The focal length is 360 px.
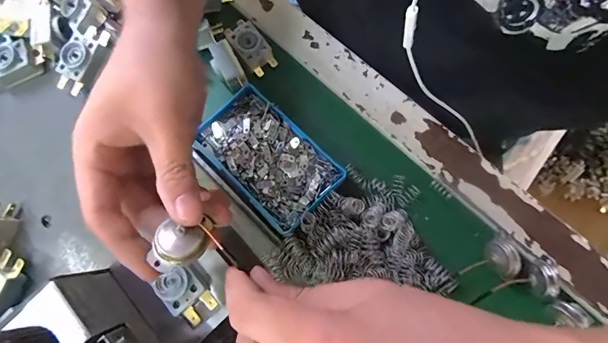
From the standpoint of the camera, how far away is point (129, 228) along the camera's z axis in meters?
0.178

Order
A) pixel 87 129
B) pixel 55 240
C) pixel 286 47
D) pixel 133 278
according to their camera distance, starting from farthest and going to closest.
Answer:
pixel 286 47 → pixel 55 240 → pixel 133 278 → pixel 87 129

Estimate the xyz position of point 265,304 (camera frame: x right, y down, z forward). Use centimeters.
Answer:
(-1.7, 5.5, 15.4)

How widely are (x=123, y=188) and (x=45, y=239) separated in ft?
0.487

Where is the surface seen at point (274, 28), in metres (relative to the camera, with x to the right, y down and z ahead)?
(-0.029, -0.138, 0.342)

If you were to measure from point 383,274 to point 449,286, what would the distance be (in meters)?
0.051

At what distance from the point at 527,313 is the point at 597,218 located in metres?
0.907

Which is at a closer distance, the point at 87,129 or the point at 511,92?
the point at 87,129

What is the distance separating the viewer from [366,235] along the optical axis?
0.277 metres

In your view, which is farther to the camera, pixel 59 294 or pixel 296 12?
pixel 296 12

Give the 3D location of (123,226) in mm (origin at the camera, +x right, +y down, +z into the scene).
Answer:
(-92, 28, 177)

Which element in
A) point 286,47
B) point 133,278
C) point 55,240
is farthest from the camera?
point 286,47

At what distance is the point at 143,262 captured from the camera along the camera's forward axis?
0.578ft

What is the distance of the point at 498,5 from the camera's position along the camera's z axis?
0.231 metres

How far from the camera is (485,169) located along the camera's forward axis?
1.028 ft

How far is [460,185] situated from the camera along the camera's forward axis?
30.8 centimetres

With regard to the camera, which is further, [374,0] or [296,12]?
[296,12]

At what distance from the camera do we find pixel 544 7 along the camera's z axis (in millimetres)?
213

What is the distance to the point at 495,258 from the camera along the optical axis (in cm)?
28.5

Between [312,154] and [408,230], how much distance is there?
0.093 m

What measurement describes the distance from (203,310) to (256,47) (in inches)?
8.60

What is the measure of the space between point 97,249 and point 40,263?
48 millimetres

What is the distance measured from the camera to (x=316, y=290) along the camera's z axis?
0.600ft
